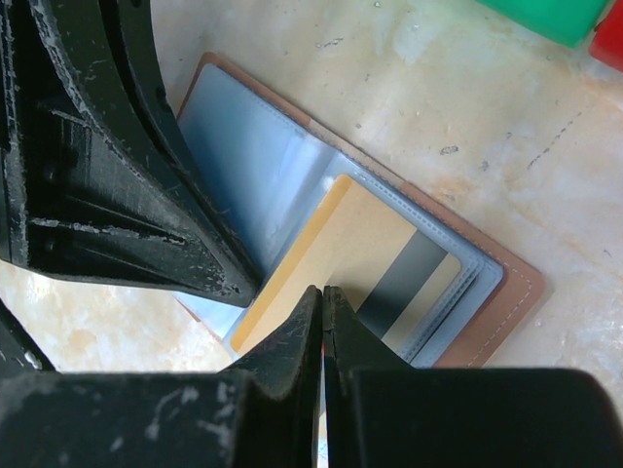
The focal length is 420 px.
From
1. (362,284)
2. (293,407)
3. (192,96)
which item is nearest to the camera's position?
(293,407)

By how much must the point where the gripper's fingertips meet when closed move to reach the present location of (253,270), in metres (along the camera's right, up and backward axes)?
(-0.028, 0.007, -0.020)

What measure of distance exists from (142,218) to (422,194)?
9.9 centimetres

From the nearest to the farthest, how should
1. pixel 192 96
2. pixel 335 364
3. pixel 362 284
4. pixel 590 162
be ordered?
pixel 335 364
pixel 590 162
pixel 362 284
pixel 192 96

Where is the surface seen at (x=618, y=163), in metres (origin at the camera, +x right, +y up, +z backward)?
(0.091, 0.021, -0.119)

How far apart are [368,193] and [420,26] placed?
6.0cm

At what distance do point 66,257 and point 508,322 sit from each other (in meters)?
0.157

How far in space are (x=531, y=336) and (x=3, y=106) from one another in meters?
0.171

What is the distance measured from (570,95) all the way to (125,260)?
16.4 centimetres

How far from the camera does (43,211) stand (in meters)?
0.145

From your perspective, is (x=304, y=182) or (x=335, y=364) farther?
(x=304, y=182)

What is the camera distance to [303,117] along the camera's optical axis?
166 mm

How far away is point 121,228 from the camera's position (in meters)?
0.150

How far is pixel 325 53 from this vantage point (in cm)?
16.1

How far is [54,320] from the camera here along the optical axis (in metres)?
0.250

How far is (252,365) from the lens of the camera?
0.266ft

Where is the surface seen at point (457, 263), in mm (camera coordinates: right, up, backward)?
(49, -10, -138)

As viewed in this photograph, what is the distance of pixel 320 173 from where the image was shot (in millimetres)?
160

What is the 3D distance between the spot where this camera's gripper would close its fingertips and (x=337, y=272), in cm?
1.1

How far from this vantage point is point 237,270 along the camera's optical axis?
16.0 cm

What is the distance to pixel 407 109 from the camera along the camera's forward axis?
0.483 ft

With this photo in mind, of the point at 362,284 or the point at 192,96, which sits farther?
the point at 192,96

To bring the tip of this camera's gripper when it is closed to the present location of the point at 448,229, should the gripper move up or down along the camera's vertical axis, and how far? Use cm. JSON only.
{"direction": "up", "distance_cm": 2.3}

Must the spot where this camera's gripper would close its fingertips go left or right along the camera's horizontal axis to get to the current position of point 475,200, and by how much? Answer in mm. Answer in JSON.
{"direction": "right", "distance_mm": 50}

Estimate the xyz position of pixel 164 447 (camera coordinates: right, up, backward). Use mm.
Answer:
(-11, -15, -31)
